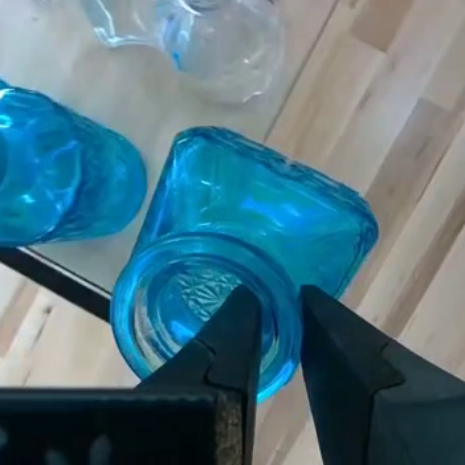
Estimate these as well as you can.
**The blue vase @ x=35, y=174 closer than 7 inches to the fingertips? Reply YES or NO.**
YES

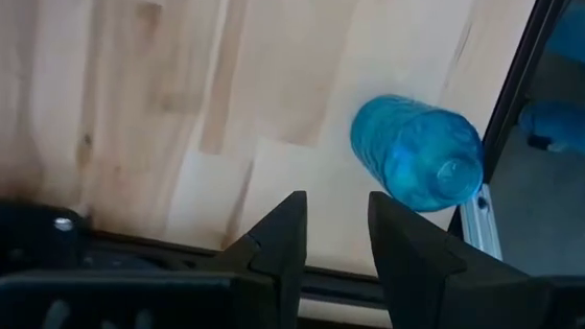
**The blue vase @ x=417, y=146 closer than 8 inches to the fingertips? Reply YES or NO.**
YES

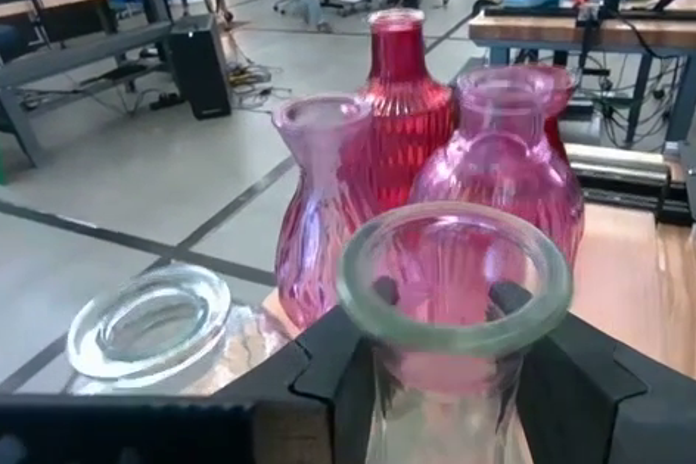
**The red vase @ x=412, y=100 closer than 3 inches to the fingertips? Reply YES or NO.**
NO

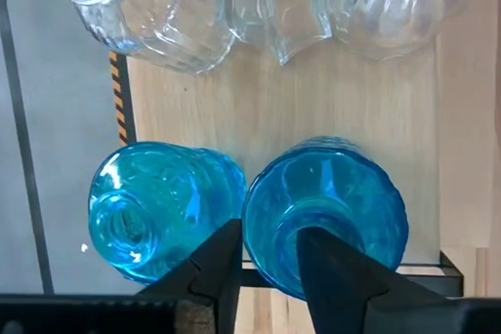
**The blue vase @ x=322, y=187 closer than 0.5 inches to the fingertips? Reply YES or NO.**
NO

